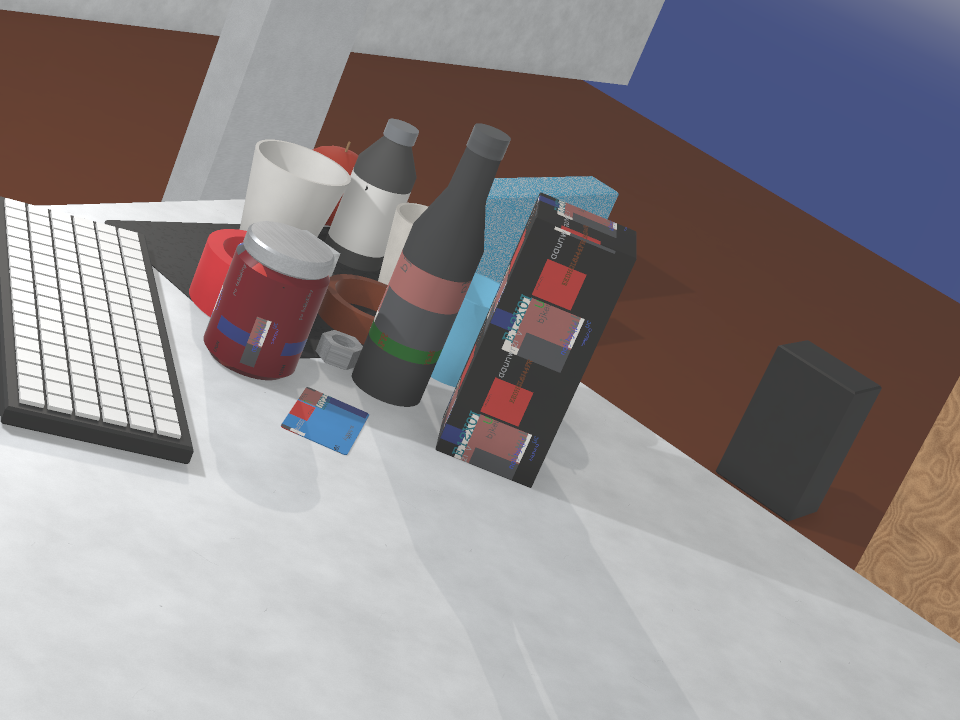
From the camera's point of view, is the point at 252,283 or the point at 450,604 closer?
the point at 450,604

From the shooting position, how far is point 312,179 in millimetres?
1750

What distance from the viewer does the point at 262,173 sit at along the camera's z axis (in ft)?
5.51

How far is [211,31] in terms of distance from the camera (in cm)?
543.6

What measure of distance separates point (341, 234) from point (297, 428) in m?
0.37

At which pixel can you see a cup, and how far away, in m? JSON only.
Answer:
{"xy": [290, 190], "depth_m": 1.673}

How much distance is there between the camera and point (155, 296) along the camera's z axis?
59.31 inches

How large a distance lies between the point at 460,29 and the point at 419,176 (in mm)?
1287

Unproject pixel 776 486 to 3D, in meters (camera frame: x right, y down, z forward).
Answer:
(0.604, 0.258, 3.914)

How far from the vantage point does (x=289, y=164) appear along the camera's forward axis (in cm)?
174.7

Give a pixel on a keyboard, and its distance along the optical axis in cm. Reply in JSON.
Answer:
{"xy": [85, 335], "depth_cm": 139.0}

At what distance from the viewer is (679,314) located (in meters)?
4.84

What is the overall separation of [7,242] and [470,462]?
1.304 ft

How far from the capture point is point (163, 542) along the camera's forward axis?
1.21 m

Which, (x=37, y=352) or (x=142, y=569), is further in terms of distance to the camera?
(x=37, y=352)

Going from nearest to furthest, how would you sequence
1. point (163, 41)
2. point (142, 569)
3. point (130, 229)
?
1. point (142, 569)
2. point (130, 229)
3. point (163, 41)

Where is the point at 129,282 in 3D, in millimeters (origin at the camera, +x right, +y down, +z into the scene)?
(-274, -61, 1504)

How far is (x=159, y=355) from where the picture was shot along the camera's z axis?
1.41 metres

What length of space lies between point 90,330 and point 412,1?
466.4 cm
